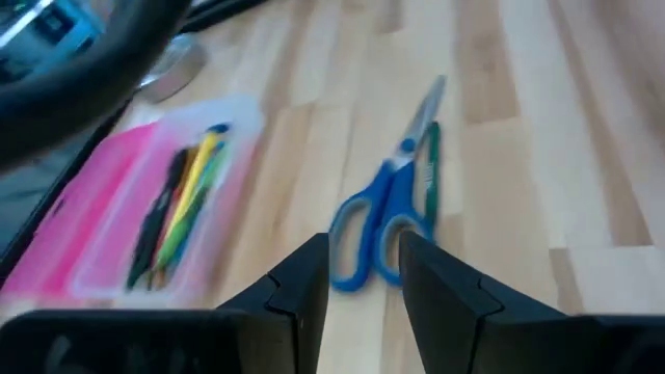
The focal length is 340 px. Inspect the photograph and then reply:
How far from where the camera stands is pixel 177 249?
28.4 centimetres

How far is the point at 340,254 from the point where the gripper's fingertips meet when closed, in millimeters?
128

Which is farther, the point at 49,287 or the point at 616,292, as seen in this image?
the point at 49,287

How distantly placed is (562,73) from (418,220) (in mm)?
154

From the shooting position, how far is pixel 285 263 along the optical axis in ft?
0.268

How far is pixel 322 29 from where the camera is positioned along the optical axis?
0.433 metres

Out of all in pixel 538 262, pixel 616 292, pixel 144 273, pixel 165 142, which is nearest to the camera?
pixel 616 292

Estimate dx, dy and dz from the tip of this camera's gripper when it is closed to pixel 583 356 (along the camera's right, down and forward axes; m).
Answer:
(0.018, 0.000, -0.072)

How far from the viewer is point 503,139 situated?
23.0 centimetres

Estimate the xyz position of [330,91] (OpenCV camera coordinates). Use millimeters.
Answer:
(-4, -103, 348)

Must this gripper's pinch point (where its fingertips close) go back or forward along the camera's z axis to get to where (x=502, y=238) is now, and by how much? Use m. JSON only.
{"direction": "forward", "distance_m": 0.085}

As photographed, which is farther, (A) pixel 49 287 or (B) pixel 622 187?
(A) pixel 49 287

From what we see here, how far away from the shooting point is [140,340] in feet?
0.115

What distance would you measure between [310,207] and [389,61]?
6.77 inches

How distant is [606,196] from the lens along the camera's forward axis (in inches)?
7.21

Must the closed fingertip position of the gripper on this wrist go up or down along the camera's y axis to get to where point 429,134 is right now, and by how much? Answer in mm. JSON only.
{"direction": "up", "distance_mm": 62}

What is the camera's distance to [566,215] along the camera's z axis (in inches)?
7.34

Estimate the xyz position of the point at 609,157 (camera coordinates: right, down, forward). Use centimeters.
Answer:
(16.0, -2.0, 19.4)

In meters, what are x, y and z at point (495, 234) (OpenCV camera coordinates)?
(0.094, 0.025, 0.198)

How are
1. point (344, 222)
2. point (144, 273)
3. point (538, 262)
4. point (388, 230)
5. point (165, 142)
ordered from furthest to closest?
point (165, 142) > point (144, 273) > point (344, 222) > point (388, 230) > point (538, 262)

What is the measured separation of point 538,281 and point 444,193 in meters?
0.076

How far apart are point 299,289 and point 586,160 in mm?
208

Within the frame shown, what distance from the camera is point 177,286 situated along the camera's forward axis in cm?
24.6

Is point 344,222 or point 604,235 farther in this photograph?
point 344,222

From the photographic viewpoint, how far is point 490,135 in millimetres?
236

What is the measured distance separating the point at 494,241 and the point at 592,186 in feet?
0.205

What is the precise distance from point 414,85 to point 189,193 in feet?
0.758
